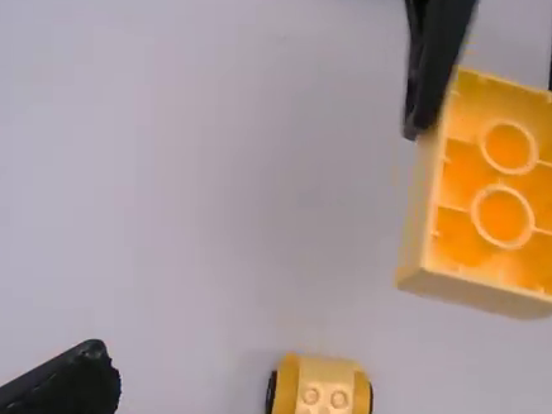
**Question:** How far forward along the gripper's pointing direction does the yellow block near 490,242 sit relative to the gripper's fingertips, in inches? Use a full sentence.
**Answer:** Ignoring sideways offset, the yellow block near 490,242 is ahead of the fingertips along the gripper's pointing direction by 0.5 inches.

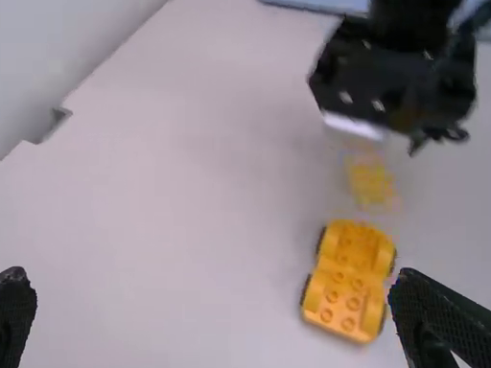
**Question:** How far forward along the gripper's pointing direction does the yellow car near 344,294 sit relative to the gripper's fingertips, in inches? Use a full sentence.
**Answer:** Ignoring sideways offset, the yellow car near 344,294 is ahead of the fingertips along the gripper's pointing direction by 5.6 inches.

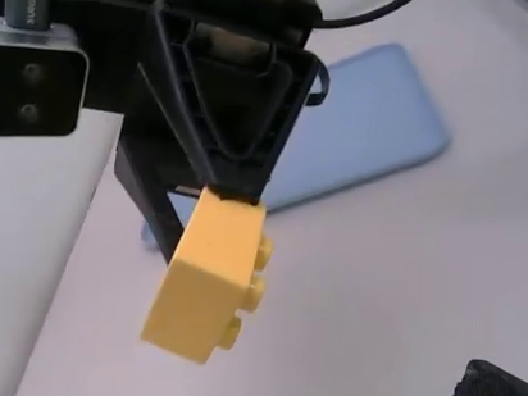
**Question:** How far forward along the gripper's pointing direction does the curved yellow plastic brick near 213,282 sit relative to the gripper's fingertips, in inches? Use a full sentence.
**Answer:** Ignoring sideways offset, the curved yellow plastic brick near 213,282 is ahead of the fingertips along the gripper's pointing direction by 1.0 inches.

